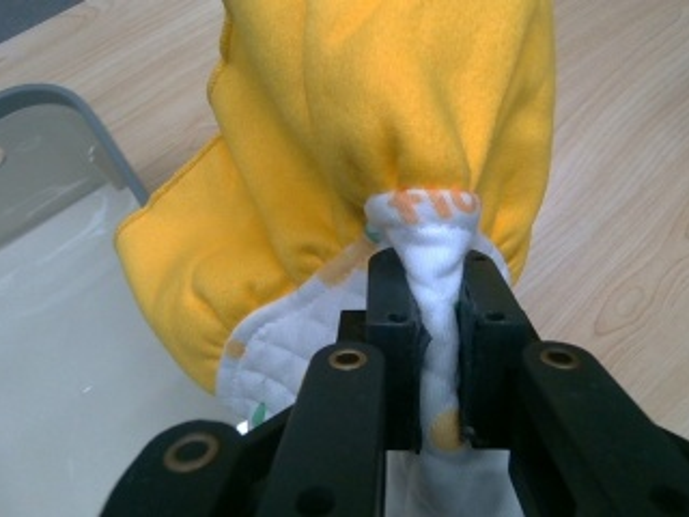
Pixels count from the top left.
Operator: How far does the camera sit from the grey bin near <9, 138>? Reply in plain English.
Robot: Approximately 10.9 in.
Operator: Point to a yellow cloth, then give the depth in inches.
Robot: <375, 130>, 3.2 in
